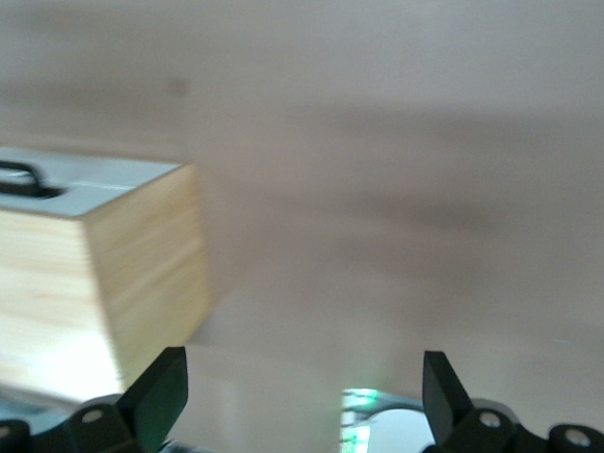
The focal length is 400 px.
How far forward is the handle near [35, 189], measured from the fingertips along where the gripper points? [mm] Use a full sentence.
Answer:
The along-axis distance from the fingertips to the handle near [35, 189] works out to 289 mm.
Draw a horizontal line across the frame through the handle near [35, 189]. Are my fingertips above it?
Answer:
No.
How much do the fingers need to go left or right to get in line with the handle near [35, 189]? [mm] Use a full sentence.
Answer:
The left/right gap between the gripper fingers and the handle near [35, 189] measures 319 mm left.
